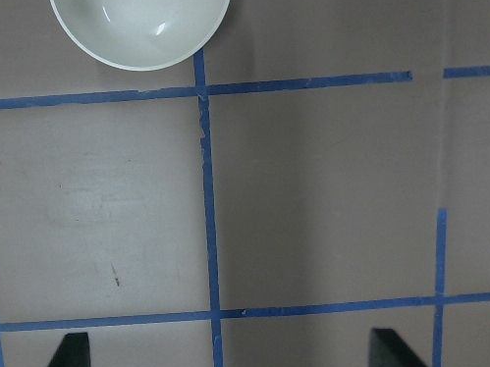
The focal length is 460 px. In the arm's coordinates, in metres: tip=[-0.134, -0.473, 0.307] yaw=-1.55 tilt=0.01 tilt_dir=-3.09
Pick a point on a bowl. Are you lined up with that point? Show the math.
Bowl: at (141, 3)
Where the gripper would land: (205, 194)
Offset right in the picture ≈ -0.056 m
Offset up in the picture ≈ 0.187 m
Picture right, in the arm's axes = (cos(yaw), sin(yaw)) = (cos(-1.55), sin(-1.55)) = (0.021, -1.000)
Picture up, in the arm's axes = (-sin(yaw), cos(yaw)) = (1.000, 0.021)
Move = offset right · picture right + offset up · picture up = -0.056 · (0.021, -1.000) + 0.187 · (1.000, 0.021) = (0.186, 0.060) m
Goal = tip + move = (-0.134, -0.473) + (0.186, 0.060) = (0.052, -0.413) m
Length of the move = √(0.186² + 0.060²) = 0.195 m
Lined up (within 0.02 m)? 0.195 ≥ 0.02, so no
